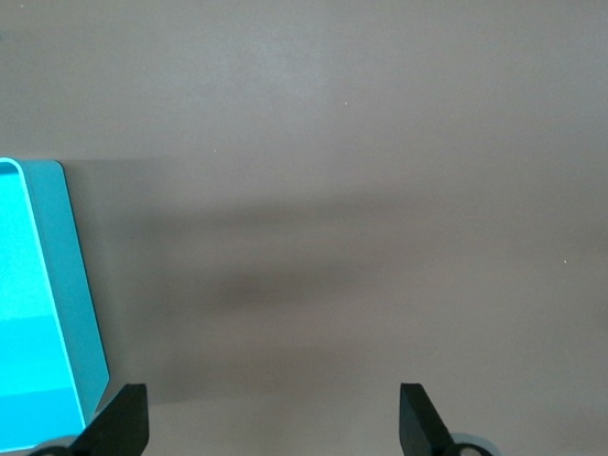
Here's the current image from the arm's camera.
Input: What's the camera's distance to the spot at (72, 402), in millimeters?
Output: 546mm
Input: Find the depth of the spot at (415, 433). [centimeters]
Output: 12.6cm
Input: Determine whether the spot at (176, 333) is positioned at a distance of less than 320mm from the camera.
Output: No
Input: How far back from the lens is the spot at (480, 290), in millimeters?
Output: 585mm
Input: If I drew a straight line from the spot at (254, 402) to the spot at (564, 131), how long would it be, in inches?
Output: 21.6in
